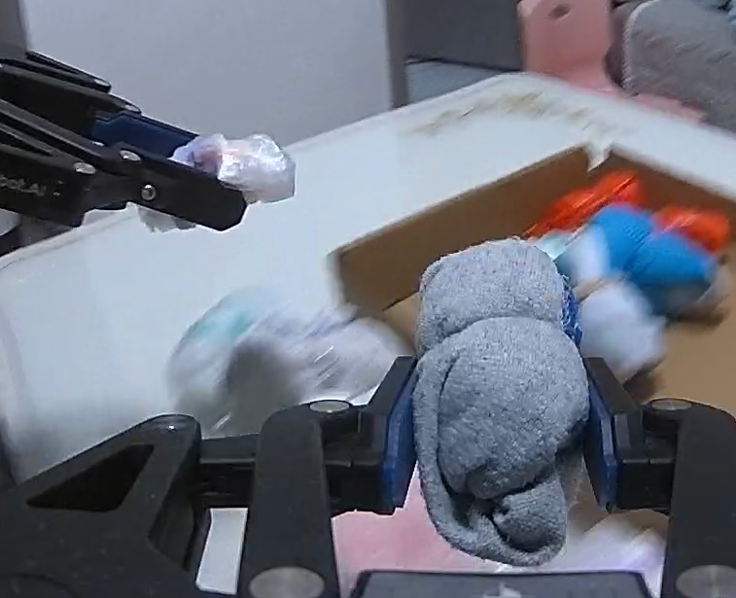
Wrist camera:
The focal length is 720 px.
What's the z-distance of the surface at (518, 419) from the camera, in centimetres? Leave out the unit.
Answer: 11.5
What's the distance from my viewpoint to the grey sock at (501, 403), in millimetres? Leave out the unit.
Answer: 116
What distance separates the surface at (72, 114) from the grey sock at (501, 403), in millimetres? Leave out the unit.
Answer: 226
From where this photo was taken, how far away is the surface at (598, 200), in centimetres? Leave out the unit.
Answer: 45.7
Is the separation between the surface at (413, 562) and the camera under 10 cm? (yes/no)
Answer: No
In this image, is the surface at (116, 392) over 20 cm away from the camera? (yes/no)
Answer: Yes
